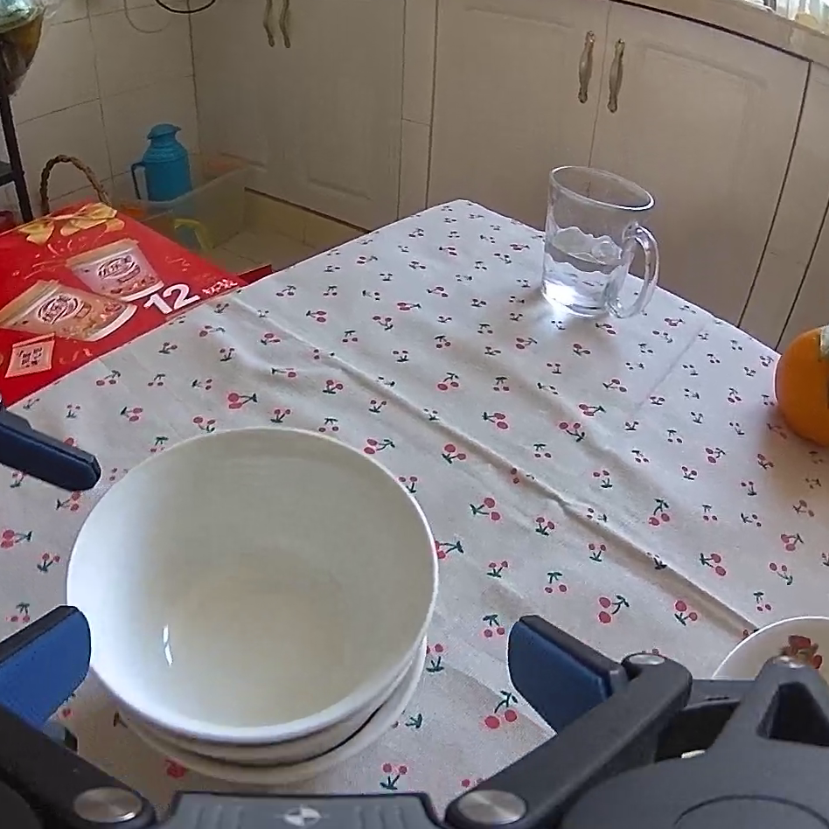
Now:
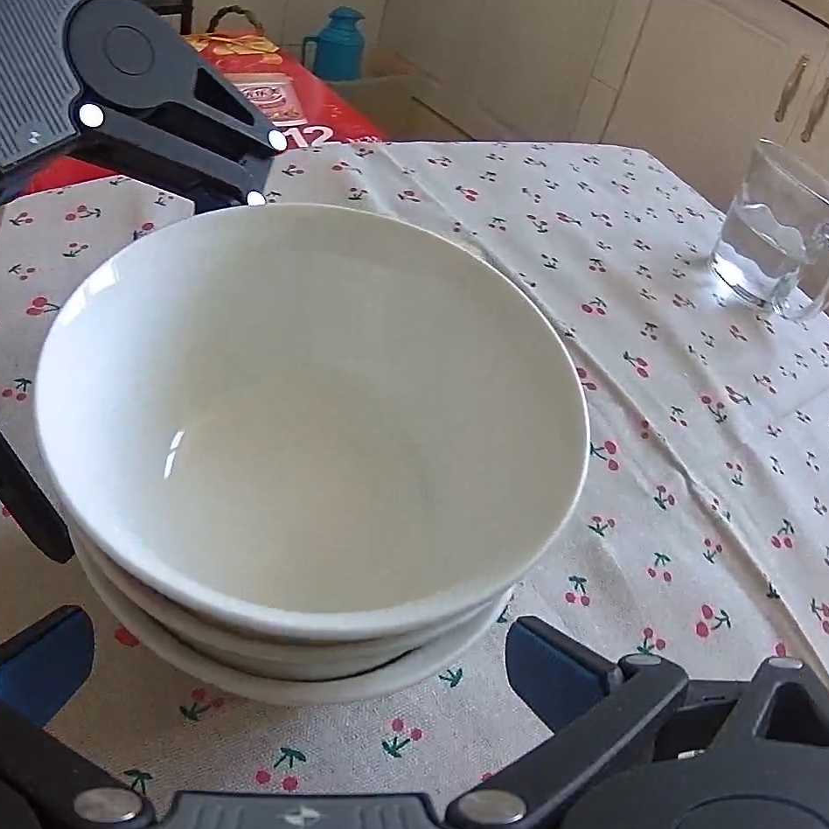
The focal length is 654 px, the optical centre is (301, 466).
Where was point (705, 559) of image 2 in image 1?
[592, 561]
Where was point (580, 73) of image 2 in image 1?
[391, 119]
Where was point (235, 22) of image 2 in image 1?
[65, 174]
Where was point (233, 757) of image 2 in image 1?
hidden
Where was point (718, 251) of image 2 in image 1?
[546, 277]
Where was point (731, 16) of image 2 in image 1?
[512, 19]
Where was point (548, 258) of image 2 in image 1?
[399, 352]
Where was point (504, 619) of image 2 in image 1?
[441, 668]
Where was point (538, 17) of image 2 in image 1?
[338, 79]
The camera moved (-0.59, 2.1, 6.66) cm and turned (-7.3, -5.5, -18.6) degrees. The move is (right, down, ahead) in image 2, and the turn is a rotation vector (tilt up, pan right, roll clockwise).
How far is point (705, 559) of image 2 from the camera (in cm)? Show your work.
Same point in image 1: (592, 561)
Lens distortion: too large to triangulate
Estimated depth ≈ 22.2 cm
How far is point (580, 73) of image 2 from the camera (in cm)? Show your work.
Same point in image 1: (391, 119)
Lens distortion: too large to triangulate
Estimated depth ≈ 112.1 cm
